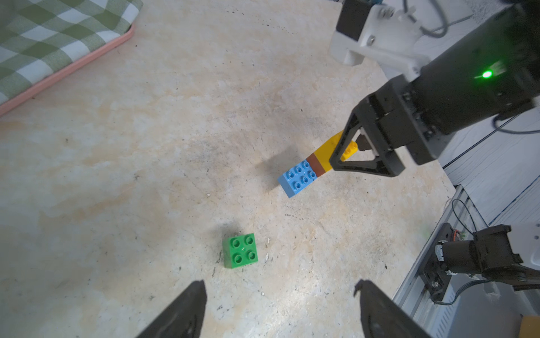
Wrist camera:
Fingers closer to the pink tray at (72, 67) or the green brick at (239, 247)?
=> Closer one's the green brick.
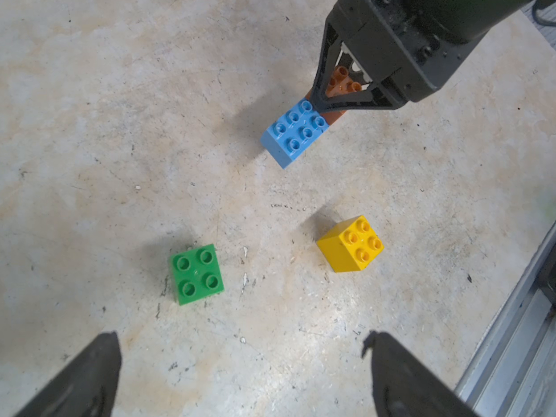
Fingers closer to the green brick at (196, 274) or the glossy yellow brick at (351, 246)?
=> Closer one's the green brick.
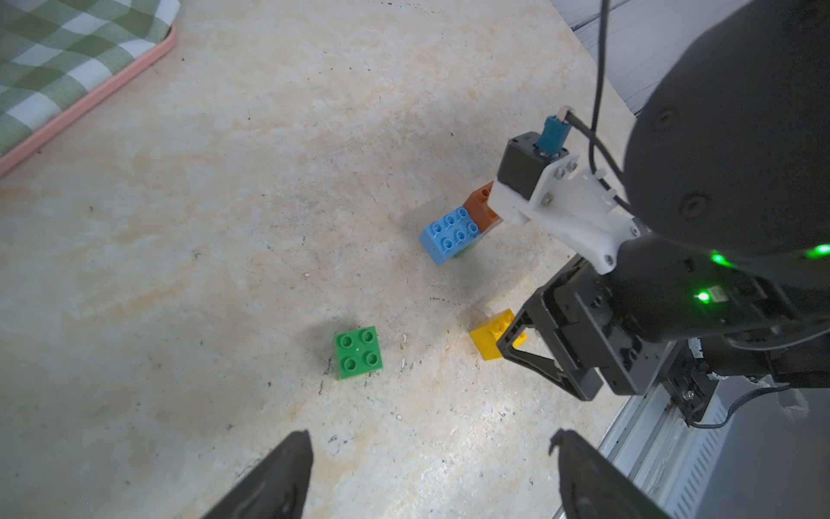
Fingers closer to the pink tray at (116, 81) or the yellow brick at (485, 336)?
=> Closer one's the yellow brick.
